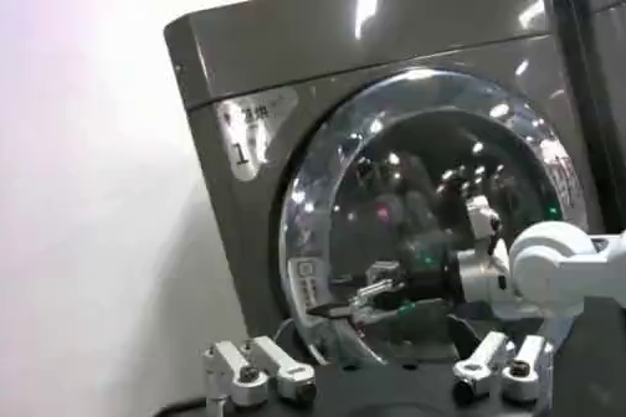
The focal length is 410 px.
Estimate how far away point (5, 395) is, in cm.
138.2
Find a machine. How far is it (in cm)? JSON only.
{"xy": [381, 112], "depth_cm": 67.5}
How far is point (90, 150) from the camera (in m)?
1.494
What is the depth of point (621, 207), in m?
0.834
